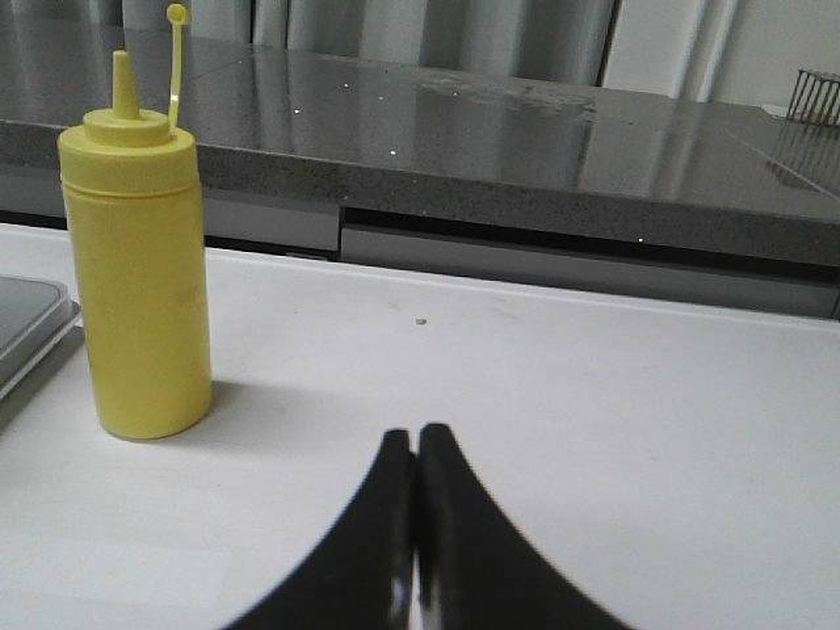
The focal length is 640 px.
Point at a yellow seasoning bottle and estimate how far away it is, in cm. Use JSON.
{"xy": [129, 164], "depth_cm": 28.7}
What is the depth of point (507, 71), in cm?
108.8
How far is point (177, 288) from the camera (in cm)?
32.3
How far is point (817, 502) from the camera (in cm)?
37.3
